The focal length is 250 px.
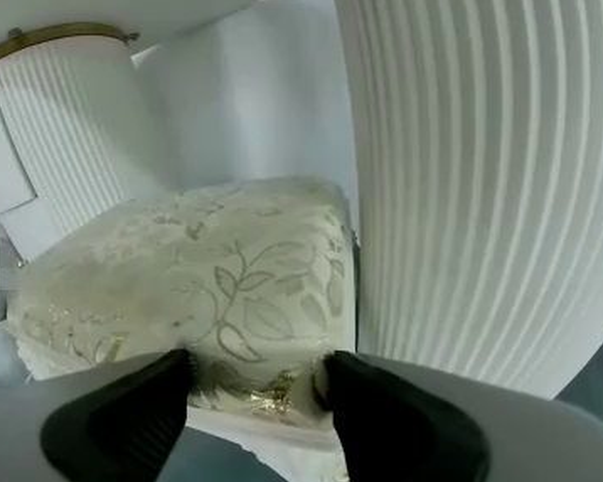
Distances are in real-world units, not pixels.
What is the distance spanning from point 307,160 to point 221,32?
0.36m

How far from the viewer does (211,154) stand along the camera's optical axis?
59.8 cm

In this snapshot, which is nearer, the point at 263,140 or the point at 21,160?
the point at 21,160

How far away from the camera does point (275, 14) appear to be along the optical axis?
41.0cm

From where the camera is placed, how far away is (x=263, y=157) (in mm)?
617

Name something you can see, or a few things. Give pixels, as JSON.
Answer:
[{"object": "large fluted pedestal", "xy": [487, 98]}, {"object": "cushion", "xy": [201, 275]}]

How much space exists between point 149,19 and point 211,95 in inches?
9.15

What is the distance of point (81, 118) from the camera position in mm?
277

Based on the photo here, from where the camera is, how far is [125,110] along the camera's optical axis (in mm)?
349

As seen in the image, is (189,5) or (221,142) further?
(221,142)

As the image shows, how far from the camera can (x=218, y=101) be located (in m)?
0.52

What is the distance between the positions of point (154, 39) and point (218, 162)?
0.33 meters

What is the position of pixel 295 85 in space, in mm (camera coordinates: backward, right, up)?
(-511, -3, 346)

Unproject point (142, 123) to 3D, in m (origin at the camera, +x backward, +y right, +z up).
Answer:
(-0.391, -0.295, 0.223)

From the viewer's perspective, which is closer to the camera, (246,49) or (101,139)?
(101,139)

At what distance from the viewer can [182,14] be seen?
310 millimetres

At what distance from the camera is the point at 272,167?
635mm

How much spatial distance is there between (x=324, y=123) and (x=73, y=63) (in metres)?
0.52
